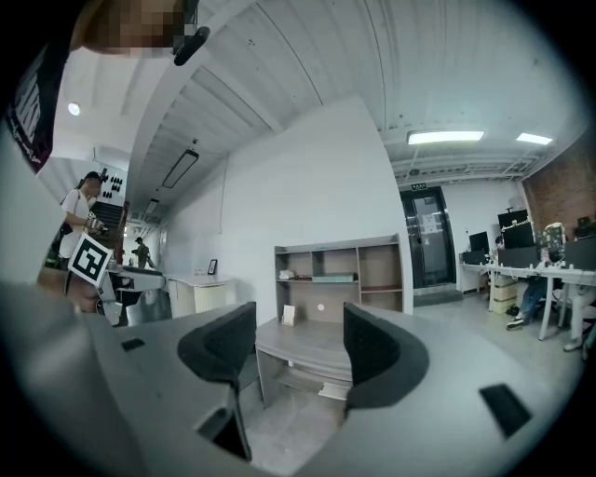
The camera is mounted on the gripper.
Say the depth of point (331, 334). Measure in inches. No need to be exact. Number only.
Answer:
30
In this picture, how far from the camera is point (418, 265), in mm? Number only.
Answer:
2684
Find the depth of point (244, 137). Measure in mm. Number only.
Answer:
1654
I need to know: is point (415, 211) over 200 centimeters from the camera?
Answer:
yes
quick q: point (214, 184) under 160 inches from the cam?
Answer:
yes
